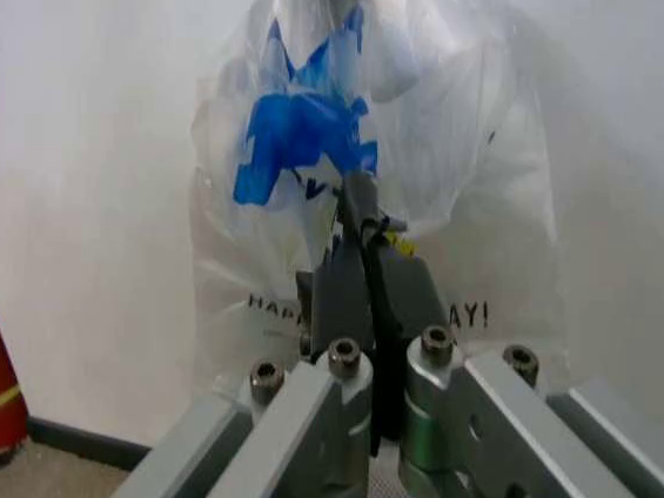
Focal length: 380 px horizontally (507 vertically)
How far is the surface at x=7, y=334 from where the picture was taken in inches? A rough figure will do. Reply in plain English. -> The depth is 29 in.
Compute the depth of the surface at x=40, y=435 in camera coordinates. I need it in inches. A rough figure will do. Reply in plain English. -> About 31 in from the camera.
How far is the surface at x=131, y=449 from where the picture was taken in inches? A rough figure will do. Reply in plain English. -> Roughly 27 in.
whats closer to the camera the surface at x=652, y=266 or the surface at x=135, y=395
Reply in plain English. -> The closer one is the surface at x=652, y=266.
